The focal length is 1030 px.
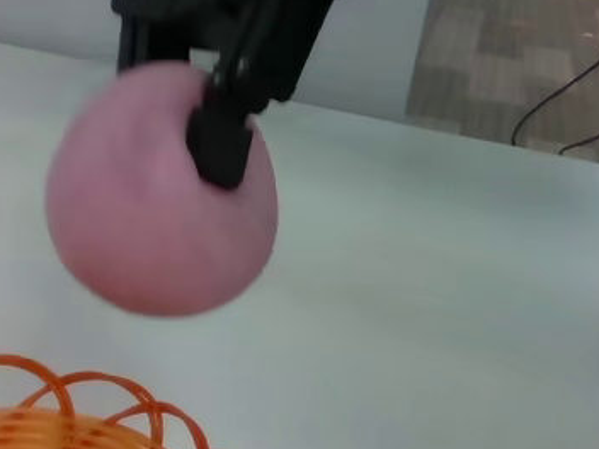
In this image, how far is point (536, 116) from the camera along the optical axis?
9.062 ft

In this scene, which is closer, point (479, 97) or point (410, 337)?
point (410, 337)

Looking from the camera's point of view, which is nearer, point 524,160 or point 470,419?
point 470,419

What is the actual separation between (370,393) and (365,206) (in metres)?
0.218

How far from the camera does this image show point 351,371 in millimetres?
450

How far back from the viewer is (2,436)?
310mm

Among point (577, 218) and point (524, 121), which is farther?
point (524, 121)

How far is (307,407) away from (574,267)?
24.0 cm

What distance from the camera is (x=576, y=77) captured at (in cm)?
320.5

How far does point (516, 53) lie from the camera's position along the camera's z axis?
11.022 feet

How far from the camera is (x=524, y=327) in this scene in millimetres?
517

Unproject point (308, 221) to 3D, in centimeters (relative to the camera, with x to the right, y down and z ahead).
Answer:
(0.5, -0.1, 60.0)

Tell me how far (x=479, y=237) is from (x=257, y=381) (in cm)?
23.4

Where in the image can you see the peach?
(160, 191)

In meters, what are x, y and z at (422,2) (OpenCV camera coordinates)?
(0.096, -0.174, 0.825)

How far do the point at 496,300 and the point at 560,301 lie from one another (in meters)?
0.038

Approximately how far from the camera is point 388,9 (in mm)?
829

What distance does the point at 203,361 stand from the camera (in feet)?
1.436
